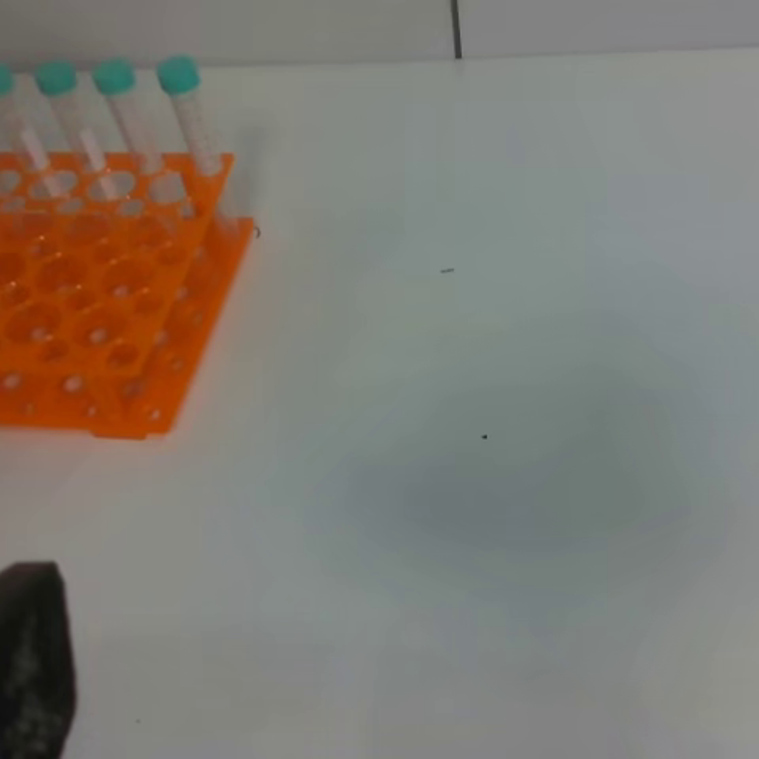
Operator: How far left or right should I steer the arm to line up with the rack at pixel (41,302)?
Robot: It comes to 18.8 cm left.
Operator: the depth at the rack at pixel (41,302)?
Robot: The rack at pixel (41,302) sits about 49.3 cm away.
